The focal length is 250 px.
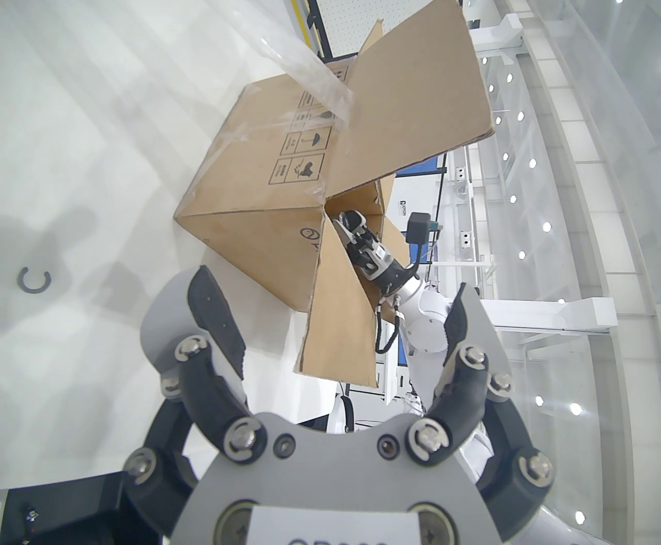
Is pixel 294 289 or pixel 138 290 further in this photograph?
pixel 294 289

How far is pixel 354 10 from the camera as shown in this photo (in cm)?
169.9

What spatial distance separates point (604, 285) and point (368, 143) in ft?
22.50

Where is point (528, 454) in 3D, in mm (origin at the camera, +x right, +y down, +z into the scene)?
(52, 50, 63)

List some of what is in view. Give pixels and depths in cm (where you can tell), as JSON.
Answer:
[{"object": "box", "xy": [289, 171], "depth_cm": 21.9}, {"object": "small C-shaped clip", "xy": [33, 281]}]

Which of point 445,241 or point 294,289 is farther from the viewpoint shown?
point 445,241

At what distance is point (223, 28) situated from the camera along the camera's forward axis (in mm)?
290

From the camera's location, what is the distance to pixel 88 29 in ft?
0.53

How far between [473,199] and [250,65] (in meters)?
7.65

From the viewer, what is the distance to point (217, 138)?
0.29 metres

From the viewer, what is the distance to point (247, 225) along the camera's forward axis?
0.753ft

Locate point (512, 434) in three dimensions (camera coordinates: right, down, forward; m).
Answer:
(0.052, 0.048, 0.069)

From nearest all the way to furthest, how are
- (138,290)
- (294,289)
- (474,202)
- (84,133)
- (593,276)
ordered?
1. (84,133)
2. (138,290)
3. (294,289)
4. (593,276)
5. (474,202)

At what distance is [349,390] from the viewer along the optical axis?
10.152 feet

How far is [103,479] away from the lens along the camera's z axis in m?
0.18

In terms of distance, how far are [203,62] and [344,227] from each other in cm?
28.3

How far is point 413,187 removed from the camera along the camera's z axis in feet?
10.97

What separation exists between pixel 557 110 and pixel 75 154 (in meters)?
7.54
